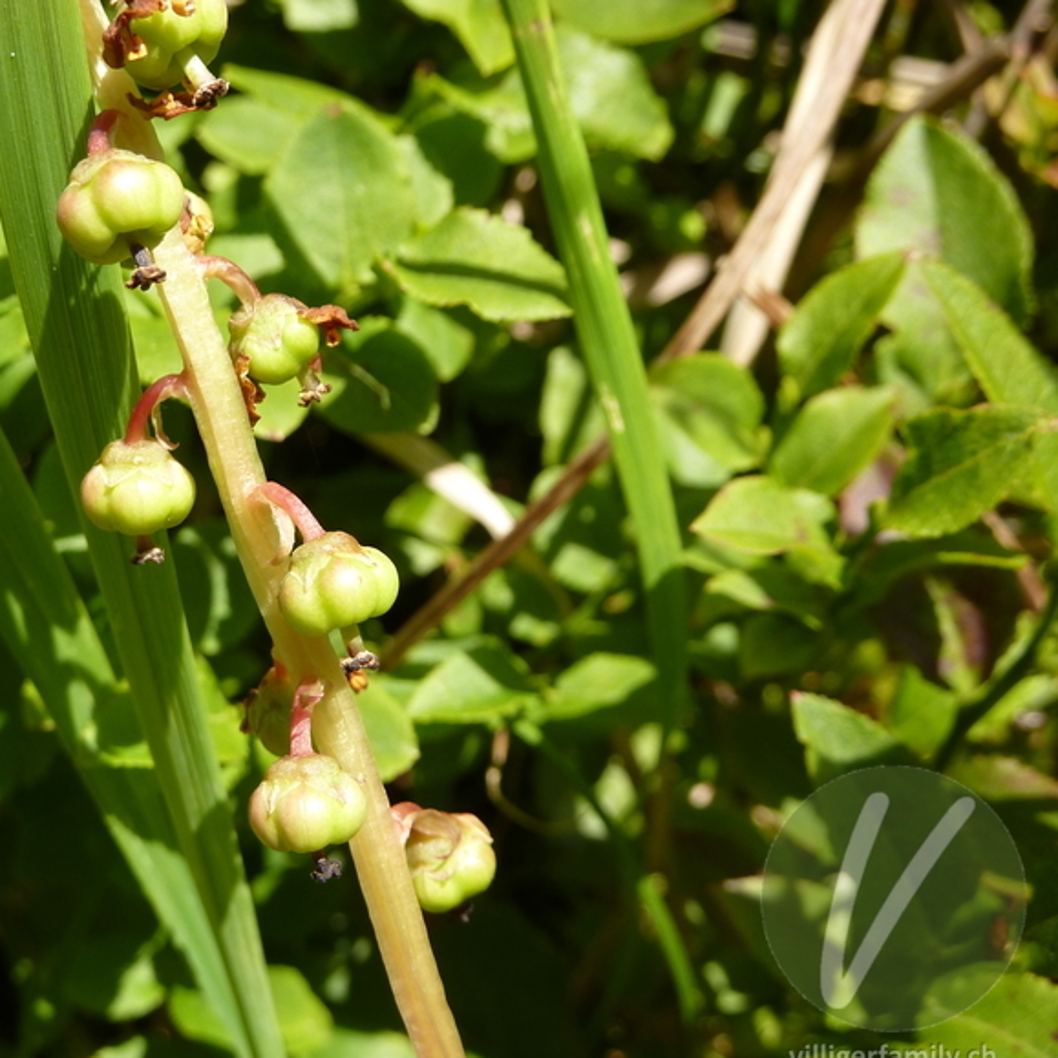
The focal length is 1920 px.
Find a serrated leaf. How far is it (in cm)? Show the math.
Pixel: (947, 216)
Edge pixels: (890, 147), (1027, 311)
Apparent size = √((1027 − 890)² + (311 − 147)²) = 214 px
Physical size ≈ 1.3 cm
Depth = focal length × physical size / apparent size = 1920 × 1.3 / 214 = 11.7 cm
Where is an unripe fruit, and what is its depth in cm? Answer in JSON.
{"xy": [119, 205], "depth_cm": 7.0}
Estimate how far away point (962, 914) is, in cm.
9.8
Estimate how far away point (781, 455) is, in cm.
10.7
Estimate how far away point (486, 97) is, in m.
0.11
